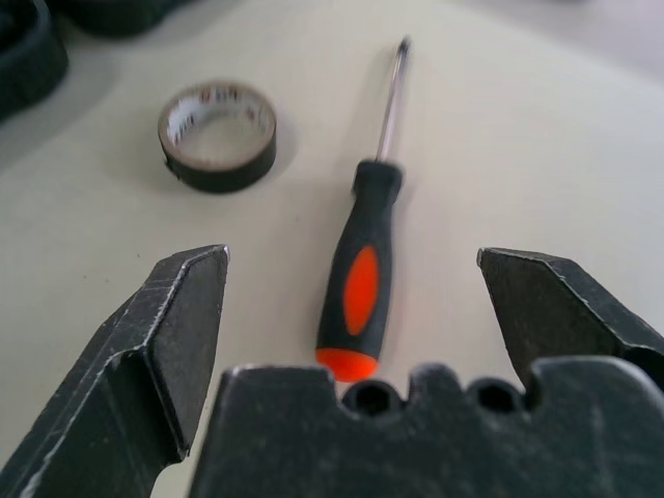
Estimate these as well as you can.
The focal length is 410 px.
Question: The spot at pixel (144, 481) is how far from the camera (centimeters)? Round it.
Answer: 6 centimeters

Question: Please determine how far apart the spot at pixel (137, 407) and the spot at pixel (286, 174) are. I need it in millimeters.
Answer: 155 millimeters

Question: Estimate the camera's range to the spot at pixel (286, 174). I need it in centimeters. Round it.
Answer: 20 centimeters

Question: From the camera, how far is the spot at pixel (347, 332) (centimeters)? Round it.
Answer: 15 centimeters

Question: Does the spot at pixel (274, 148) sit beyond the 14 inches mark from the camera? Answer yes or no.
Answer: no

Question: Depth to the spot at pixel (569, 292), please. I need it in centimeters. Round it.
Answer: 7 centimeters

